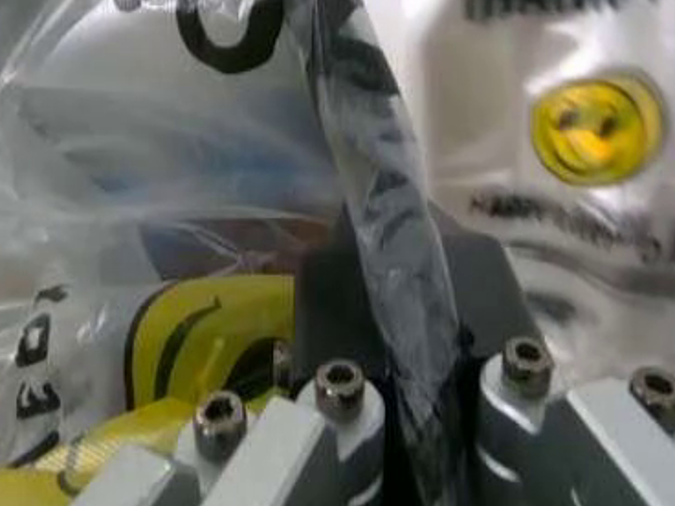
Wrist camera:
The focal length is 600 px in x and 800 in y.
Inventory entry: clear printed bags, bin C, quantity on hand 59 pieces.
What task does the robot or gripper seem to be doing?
Picking up a plastic bag
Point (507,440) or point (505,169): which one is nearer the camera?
Of point (507,440) and point (505,169), the shallower in depth is point (507,440).
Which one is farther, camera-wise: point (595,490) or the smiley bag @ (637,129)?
Between point (595,490) and the smiley bag @ (637,129), the more distant from the lens is the smiley bag @ (637,129).
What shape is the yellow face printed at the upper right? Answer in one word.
Round
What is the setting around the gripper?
The gripper is close up among crinkled, see-through plastic packaging with printed designs.
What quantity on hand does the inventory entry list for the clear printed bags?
The entry lists 59 pieces on hand.
